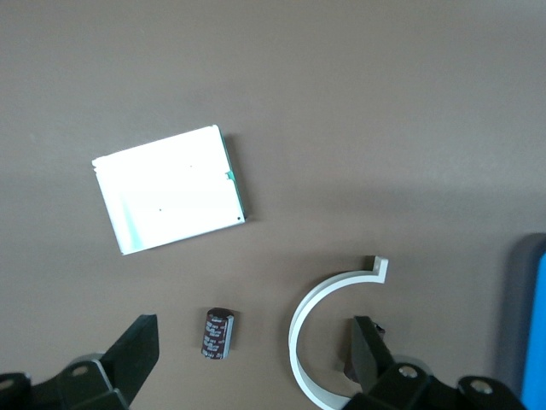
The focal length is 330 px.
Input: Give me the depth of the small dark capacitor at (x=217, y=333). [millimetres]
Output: Looks like 353 millimetres.
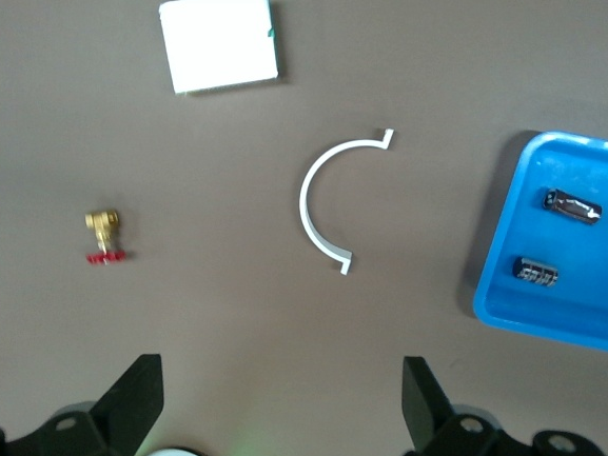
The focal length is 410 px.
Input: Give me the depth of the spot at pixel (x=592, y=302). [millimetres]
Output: Looks like 557 millimetres.
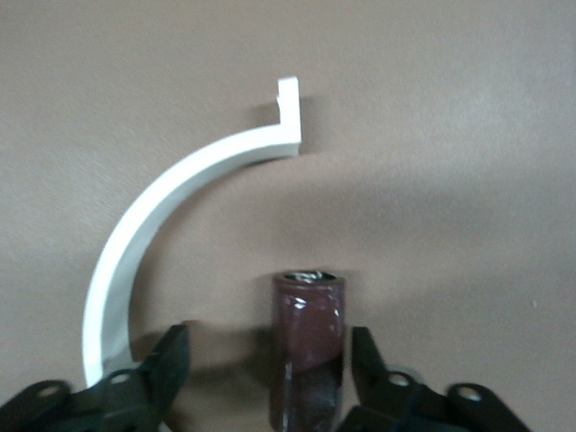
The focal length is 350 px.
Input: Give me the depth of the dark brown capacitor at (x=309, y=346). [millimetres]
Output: Looks like 131 millimetres.
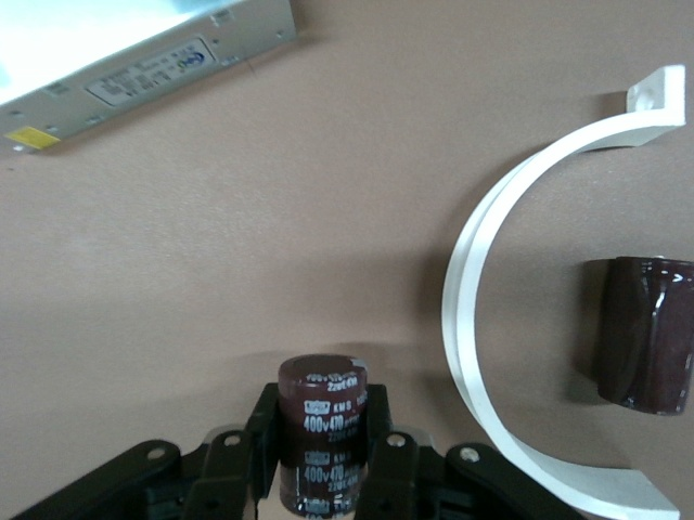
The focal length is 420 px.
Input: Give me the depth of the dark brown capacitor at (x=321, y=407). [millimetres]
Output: Looks like 129 millimetres.
